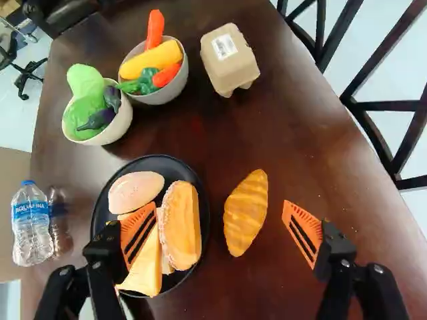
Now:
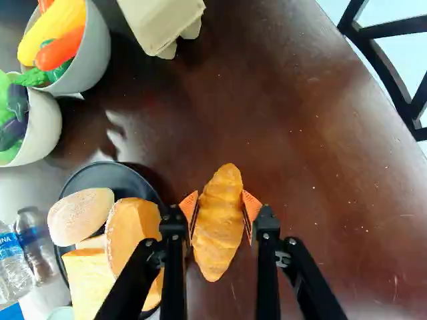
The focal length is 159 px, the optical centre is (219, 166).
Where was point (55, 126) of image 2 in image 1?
[128, 123]
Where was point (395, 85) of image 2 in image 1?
[380, 144]
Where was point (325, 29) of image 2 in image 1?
[332, 99]
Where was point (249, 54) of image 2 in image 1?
[282, 104]
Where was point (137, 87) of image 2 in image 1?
[198, 109]
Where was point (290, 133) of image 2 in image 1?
[305, 156]
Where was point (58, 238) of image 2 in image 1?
[114, 203]
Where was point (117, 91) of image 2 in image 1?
[182, 110]
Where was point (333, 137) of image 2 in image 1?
[334, 163]
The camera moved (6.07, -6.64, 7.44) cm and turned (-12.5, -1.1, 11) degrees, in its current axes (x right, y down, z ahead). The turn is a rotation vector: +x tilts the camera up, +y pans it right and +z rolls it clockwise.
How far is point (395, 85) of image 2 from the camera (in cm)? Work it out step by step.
Same point in image 1: (380, 144)
Lens distortion: too large to triangulate
Depth ≈ 34.9 cm
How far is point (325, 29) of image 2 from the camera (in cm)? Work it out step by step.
Same point in image 1: (332, 99)
Lens distortion: small
With the camera's turn undone = (332, 99) rotated by (12.5, 1.1, -11) degrees = (333, 26)
Parallax in x = 333 - 325 = 8 px, too small to triangulate
Depth ≈ 18.5 cm
